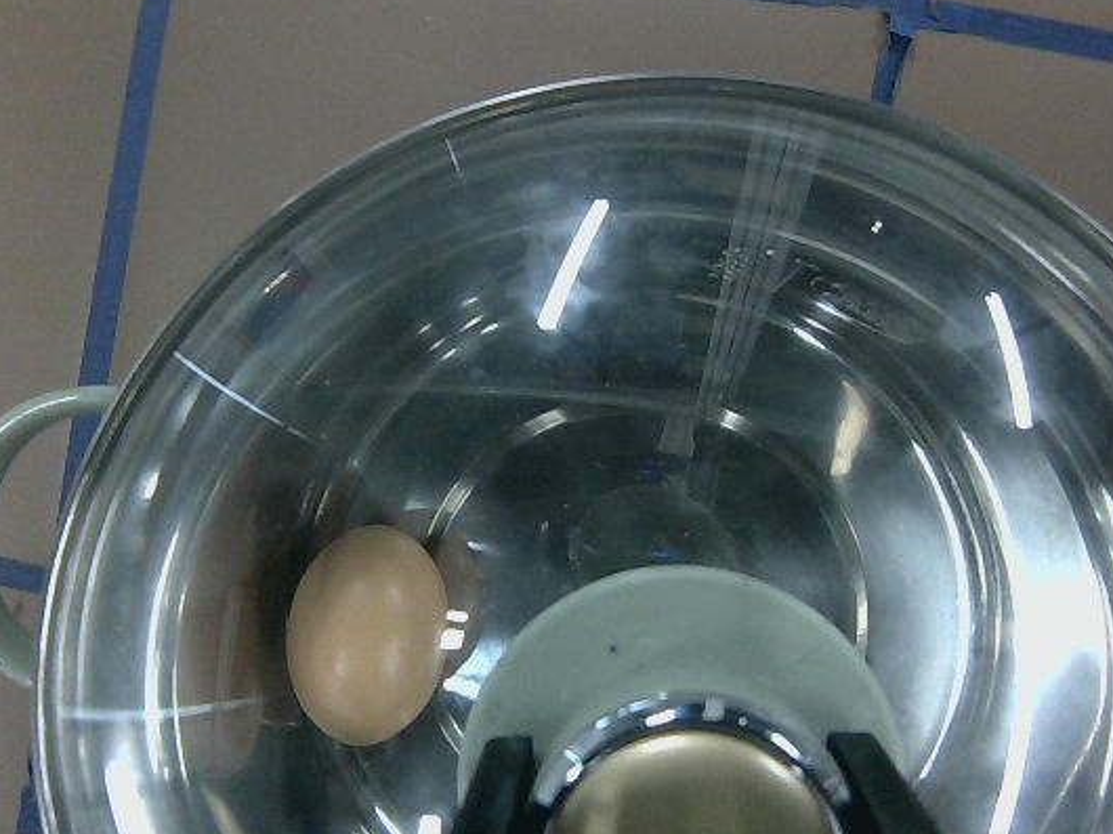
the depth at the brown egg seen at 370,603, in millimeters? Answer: 254
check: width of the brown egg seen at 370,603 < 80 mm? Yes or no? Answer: yes
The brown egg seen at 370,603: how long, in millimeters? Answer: 57
